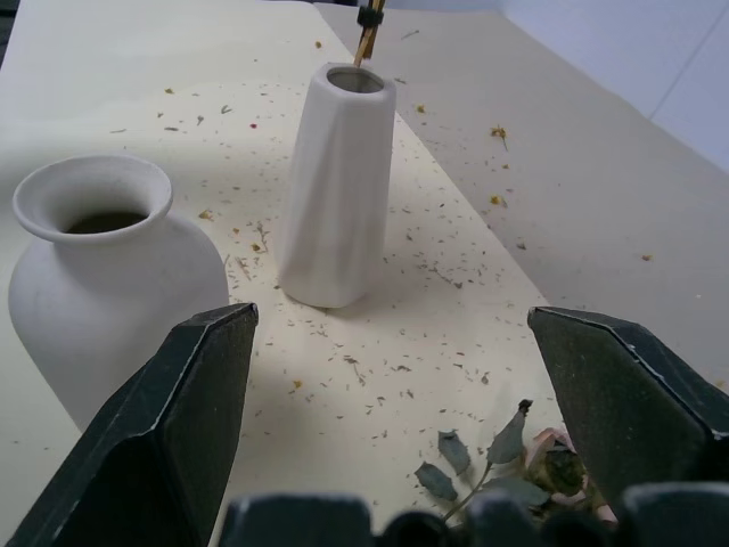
[request] Taking depth into account, what's the distance between point (153, 146) and point (548, 86), in centimeters?
[reply] The distance is about 60 cm.
[request] closest to cam between point (643, 246) and point (600, 350)?
[reply] Point (600, 350) is closer.
[request] From the camera's viewpoint, is point (548, 86) closer in than point (557, 229)?
[reply] no
